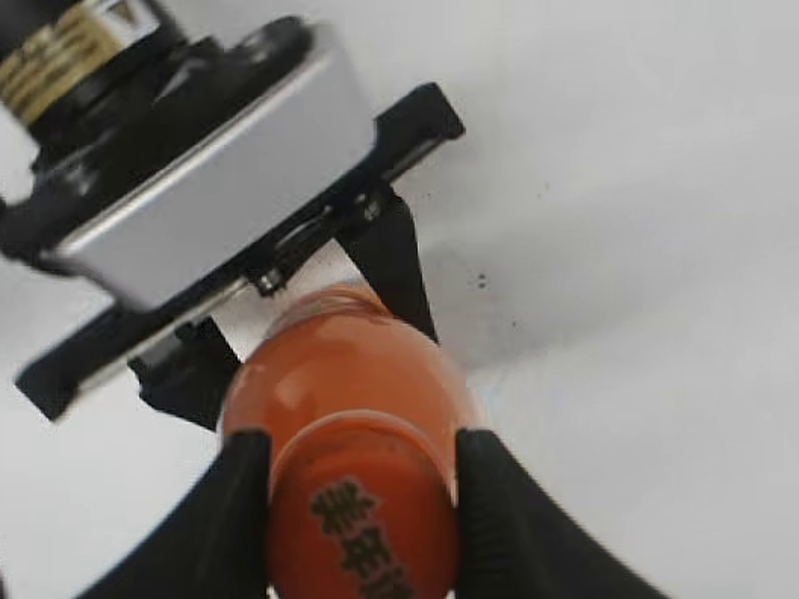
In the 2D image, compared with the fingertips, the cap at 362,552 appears lower.
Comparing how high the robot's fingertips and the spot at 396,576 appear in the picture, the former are higher.
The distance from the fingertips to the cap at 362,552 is 14 mm.
